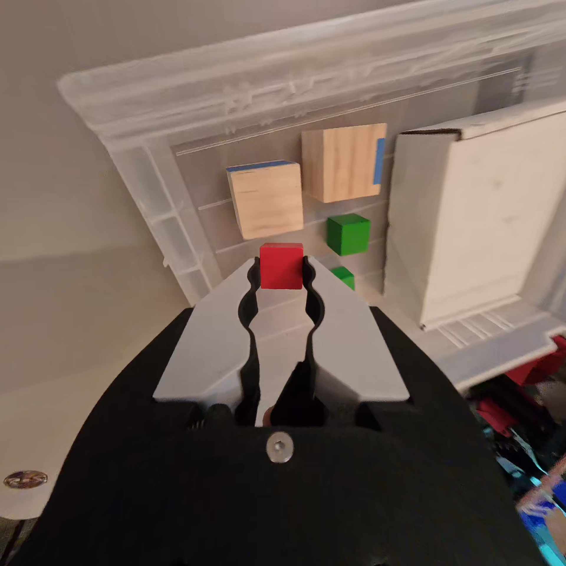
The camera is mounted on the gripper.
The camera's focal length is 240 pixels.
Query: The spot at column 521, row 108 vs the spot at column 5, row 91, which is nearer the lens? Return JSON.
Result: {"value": "spot at column 5, row 91"}
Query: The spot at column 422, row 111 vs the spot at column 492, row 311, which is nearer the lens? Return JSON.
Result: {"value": "spot at column 422, row 111"}
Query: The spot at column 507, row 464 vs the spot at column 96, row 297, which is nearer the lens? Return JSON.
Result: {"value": "spot at column 96, row 297"}
